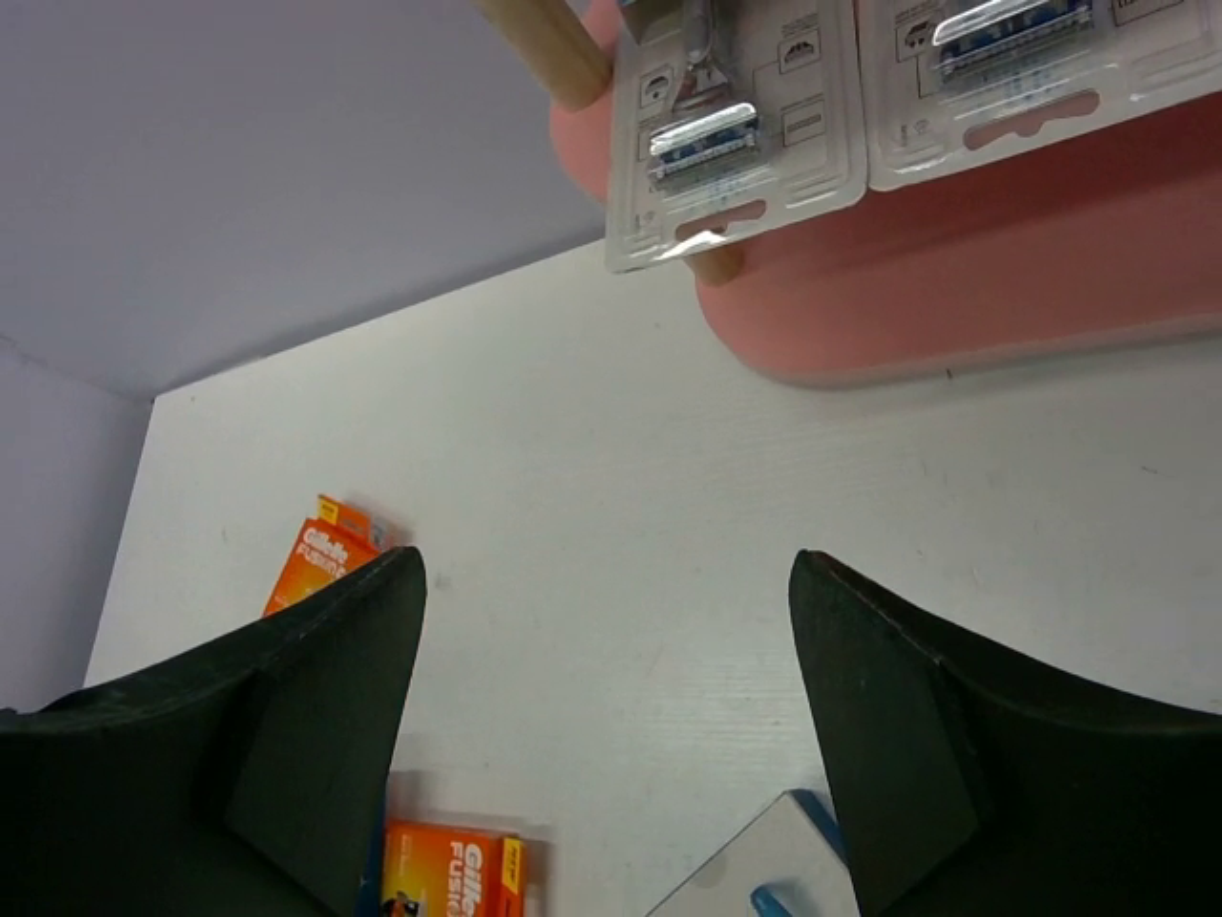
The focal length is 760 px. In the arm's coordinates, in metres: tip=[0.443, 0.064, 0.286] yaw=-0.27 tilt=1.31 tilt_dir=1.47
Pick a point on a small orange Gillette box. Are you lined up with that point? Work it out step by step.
Small orange Gillette box: pixel (440, 870)
Where the gripper would land if it went straight down: (902, 678)
Gap right in the picture: about -0.272 m
Gap up in the picture: about -0.100 m
Picture right, in the arm's axes = (cos(yaw), sin(yaw)) = (cos(-0.27), sin(-0.27)) = (0.964, -0.267)
Picture up, in the arm's axes = (-sin(yaw), cos(yaw)) = (0.267, 0.964)
Move = gap right * picture right + gap up * picture up = -0.272 * (0.964, -0.267) + (-0.100) * (0.267, 0.964) = (-0.289, -0.024) m
New position = tip + move = (0.443, 0.064) + (-0.289, -0.024) = (0.154, 0.040) m
Distance to move = sqrt((-0.289)^2 + (-0.024)^2) = 0.290 m
Lined up (within 0.02 m)? 0.290 >= 0.02, so no
